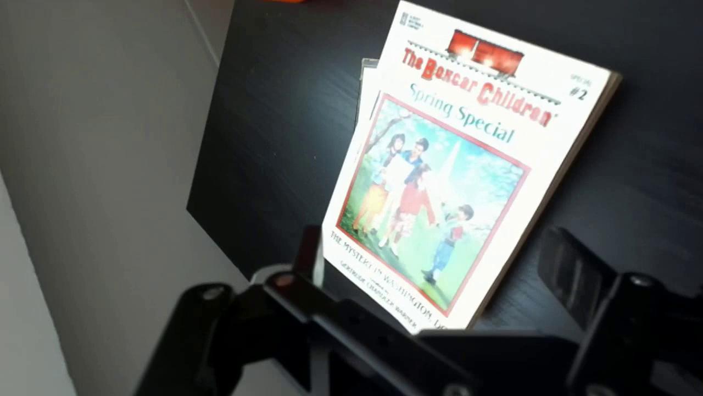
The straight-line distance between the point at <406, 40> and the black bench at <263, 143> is 0.202 m.
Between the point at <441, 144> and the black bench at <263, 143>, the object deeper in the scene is the black bench at <263, 143>.
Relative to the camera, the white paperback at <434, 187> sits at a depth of 0.272 m.
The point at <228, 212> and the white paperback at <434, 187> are 0.285 m apart.
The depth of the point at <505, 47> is 0.221 m.
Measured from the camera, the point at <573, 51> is 0.232 m away.
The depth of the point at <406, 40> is 0.263 m.
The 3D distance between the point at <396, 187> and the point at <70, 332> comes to 0.443 m.
